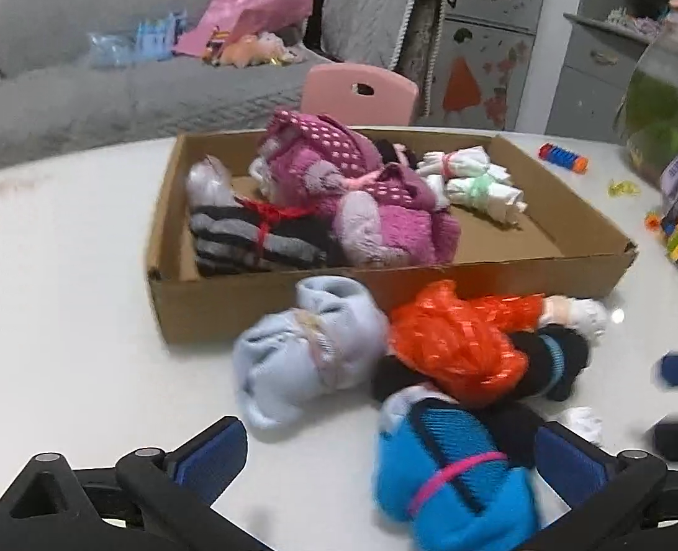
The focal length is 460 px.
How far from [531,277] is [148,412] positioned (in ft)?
0.764

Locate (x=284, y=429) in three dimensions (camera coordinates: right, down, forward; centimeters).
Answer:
(-2.7, 7.2, 21.2)

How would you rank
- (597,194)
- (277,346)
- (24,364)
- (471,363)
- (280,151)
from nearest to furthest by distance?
(471,363) < (277,346) < (24,364) < (280,151) < (597,194)

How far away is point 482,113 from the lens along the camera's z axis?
1.535m

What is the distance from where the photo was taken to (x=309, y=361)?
0.659ft

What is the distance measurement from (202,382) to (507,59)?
1.587 metres

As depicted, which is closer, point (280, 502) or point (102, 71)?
point (280, 502)

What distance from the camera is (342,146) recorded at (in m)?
0.283

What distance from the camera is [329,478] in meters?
0.192

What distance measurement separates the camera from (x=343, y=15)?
1.220 m

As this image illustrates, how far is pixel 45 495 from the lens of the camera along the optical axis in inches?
2.91

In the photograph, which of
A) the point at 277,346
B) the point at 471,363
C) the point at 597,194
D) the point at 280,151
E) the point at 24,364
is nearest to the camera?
the point at 471,363

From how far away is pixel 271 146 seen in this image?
0.302m

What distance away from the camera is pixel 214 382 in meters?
0.233

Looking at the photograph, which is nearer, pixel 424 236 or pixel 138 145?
pixel 424 236

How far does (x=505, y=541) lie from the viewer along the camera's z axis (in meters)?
0.133

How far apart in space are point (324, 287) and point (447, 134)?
294mm

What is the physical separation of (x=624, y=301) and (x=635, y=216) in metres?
0.200

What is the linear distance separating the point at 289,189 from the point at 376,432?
0.155 metres

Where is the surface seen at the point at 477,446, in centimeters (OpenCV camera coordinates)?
(5.1, 6.4, 15.9)

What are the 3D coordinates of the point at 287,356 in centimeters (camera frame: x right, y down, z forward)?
(-2.3, 3.5, 20.0)

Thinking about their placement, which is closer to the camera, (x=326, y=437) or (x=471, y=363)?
(x=471, y=363)

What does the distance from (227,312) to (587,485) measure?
7.48 inches
